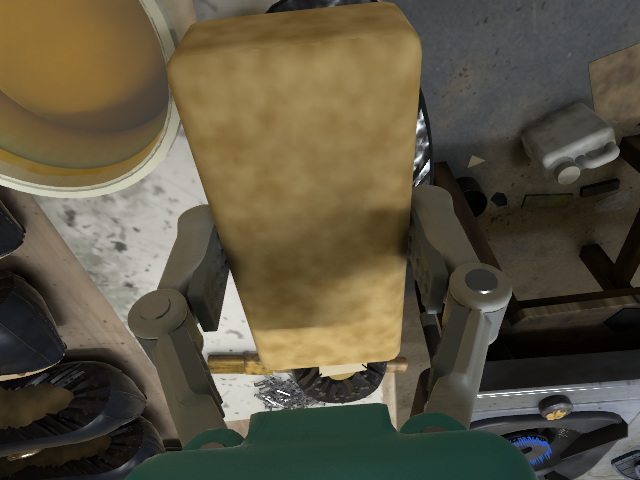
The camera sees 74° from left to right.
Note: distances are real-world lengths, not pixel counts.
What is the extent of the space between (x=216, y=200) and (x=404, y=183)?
0.044 meters

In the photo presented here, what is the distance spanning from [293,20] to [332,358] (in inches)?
4.06

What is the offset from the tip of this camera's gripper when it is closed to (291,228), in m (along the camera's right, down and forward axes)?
(-0.006, 0.000, -0.016)

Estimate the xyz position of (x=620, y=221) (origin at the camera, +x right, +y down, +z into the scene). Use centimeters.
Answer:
(70.4, -4.3, 99.1)

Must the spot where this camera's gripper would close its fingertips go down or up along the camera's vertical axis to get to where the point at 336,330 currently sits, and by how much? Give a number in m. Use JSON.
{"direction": "down", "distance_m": 0.031}

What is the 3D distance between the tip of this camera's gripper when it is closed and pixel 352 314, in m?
0.028

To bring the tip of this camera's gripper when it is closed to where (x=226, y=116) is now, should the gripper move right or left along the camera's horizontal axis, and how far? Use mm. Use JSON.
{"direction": "left", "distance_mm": 17}

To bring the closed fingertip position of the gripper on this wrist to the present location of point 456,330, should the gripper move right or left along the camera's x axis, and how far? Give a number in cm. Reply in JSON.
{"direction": "right", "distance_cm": 2.8}

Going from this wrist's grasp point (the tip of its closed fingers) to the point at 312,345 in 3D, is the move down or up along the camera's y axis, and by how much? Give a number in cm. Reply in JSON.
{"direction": "down", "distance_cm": 3.7}

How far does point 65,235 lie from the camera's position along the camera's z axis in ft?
0.944

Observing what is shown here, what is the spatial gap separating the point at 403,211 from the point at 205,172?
0.047m

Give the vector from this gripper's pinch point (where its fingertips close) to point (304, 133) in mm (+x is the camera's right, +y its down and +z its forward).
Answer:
(-2, -20, -33)

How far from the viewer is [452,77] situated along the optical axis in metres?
0.754

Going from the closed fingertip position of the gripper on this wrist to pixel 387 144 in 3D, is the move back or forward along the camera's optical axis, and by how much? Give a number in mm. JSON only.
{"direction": "back", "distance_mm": 30}

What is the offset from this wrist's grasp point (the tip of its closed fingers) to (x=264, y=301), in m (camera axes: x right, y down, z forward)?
(-0.015, 0.020, 0.002)

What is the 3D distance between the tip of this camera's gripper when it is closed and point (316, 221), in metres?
0.017

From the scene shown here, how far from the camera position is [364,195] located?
3.88 inches

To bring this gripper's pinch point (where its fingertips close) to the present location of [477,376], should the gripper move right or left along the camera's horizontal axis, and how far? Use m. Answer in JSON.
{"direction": "right", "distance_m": 0.031}

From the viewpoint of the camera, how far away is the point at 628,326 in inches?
21.90

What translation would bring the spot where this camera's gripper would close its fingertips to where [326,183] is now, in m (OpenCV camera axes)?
(0.003, -0.010, -0.024)
